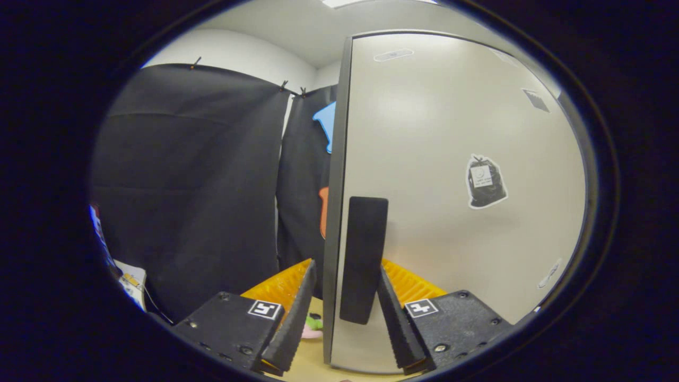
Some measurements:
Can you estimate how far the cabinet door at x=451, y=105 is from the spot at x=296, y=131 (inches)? ~41.3 inches
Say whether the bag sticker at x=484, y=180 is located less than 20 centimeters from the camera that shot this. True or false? true
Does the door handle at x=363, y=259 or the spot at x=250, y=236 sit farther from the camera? the spot at x=250, y=236
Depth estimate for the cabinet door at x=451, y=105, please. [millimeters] ~117 millimeters
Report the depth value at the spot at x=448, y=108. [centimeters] ~11.9 centimeters
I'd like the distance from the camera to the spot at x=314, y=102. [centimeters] ~100.3 centimeters
